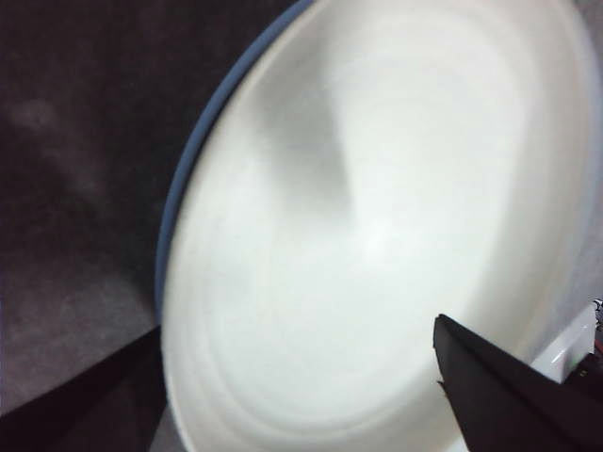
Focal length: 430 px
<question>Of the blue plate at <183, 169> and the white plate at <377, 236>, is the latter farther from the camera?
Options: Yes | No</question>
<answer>Yes</answer>
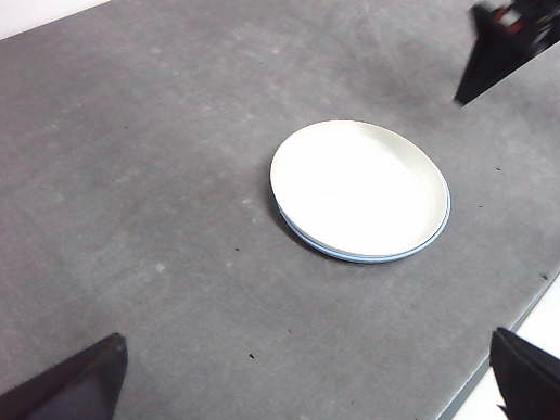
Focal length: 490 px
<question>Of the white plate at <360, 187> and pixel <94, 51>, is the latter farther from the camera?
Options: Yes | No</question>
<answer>Yes</answer>
